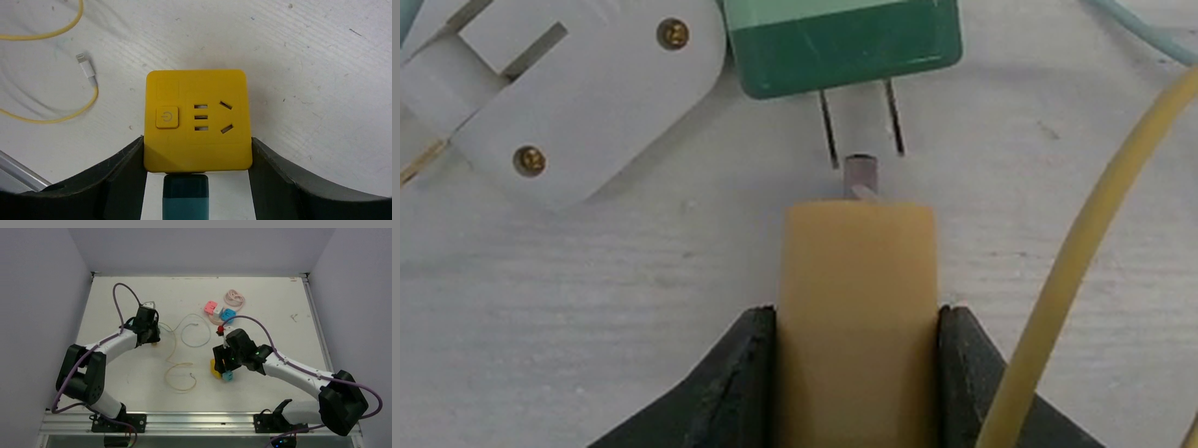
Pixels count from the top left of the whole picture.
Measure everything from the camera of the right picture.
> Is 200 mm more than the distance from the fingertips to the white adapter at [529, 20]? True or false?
true
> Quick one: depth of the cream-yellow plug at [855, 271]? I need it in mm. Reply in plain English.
Depth: 131 mm.
